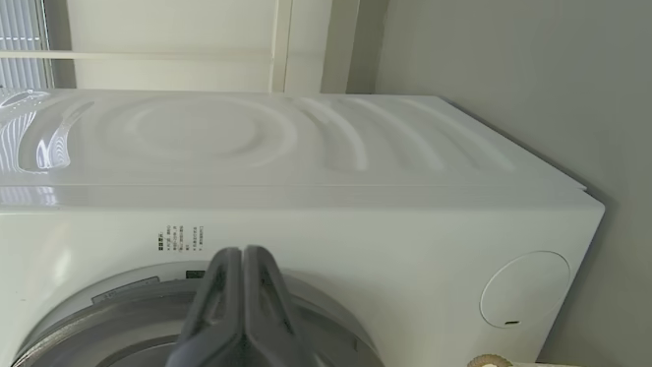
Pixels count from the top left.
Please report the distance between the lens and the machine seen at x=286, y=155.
53.2 cm
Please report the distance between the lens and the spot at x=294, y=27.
119.6 cm
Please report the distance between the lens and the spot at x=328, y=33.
119.9 cm
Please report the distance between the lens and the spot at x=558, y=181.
56.4 cm
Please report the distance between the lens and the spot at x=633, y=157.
54.8 cm
